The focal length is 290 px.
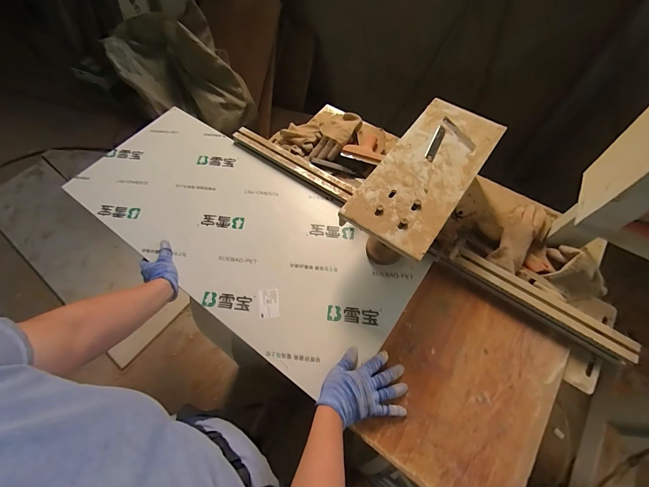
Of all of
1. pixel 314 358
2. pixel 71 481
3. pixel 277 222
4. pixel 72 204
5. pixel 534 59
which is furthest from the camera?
pixel 72 204

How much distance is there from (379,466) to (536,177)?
157.4cm

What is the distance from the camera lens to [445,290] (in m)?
0.62

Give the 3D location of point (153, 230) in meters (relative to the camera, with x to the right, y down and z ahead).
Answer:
(-0.415, -0.030, 0.710)

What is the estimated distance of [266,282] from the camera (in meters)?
0.63

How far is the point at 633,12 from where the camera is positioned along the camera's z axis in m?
1.01

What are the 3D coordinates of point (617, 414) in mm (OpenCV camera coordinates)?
(1034, 605, 1035)

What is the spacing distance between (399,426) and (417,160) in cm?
48.7

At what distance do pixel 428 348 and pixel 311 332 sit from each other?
9.12 inches

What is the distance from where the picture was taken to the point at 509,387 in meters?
0.53

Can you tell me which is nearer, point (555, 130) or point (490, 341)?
point (490, 341)

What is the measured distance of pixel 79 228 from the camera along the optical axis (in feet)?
6.13

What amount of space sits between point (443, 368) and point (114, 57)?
1945 mm

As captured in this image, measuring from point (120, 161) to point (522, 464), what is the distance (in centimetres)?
115.8

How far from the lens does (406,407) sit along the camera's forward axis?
0.54 meters

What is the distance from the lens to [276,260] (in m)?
0.66

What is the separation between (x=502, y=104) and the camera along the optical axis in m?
1.49

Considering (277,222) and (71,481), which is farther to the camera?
(277,222)

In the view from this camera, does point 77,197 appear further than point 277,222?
Yes

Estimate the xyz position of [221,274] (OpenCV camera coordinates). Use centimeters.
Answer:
(-22.7, 6.9, 64.9)

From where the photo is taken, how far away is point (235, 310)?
1.999ft

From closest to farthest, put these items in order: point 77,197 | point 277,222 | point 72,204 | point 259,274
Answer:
point 259,274
point 277,222
point 77,197
point 72,204

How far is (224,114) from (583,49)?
5.208ft
